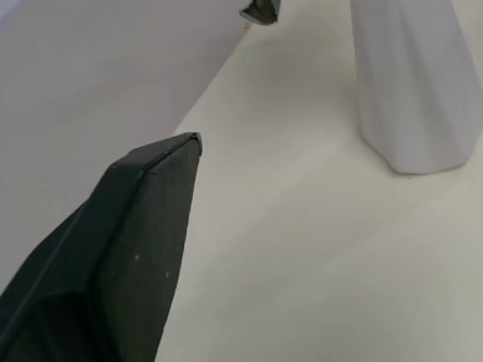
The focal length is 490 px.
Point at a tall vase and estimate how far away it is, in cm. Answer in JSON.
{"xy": [422, 107], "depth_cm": 26.2}
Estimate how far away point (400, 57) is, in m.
0.239
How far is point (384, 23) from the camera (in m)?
0.228
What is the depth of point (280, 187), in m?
0.338
